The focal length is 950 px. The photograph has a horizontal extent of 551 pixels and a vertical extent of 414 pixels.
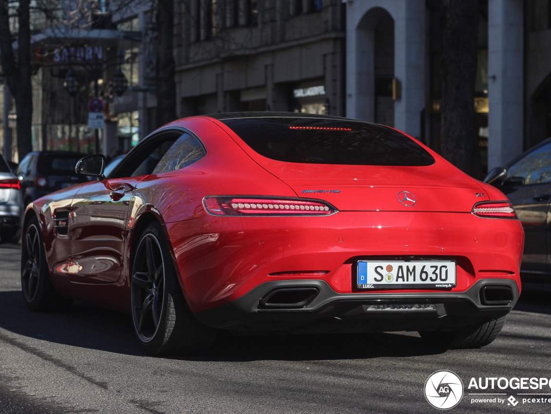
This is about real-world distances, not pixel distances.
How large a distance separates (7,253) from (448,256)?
10082 millimetres

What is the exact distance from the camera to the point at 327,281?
4585mm

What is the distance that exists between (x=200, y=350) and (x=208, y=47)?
104ft

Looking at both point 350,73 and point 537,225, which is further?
point 350,73

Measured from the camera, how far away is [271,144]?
17.0 ft

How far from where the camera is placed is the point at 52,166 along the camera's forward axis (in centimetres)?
1834

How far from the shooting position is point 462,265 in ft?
15.9

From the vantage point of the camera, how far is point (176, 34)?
127 ft

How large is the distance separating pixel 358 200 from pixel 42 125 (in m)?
59.7

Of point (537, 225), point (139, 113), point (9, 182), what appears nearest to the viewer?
point (537, 225)

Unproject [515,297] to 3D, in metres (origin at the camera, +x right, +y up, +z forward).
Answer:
(1.28, -0.48, 5.07)

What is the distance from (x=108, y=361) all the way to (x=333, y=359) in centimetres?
124

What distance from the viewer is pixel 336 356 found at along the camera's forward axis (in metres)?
5.39

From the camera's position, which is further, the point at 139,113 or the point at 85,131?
the point at 85,131

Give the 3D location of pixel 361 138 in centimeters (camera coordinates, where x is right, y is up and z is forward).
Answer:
(50, 39, 548)

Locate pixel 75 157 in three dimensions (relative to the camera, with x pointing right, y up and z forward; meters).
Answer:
(-3.91, 0.98, 18.49)

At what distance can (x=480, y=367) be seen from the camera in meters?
5.13

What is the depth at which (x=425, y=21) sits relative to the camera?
25.3m

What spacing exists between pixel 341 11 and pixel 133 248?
23.4 meters

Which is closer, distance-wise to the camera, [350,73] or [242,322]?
[242,322]

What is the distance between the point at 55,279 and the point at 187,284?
7.81 ft

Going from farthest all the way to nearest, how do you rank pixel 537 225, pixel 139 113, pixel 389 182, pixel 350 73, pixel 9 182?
1. pixel 139 113
2. pixel 350 73
3. pixel 9 182
4. pixel 537 225
5. pixel 389 182

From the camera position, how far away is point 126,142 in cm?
4748
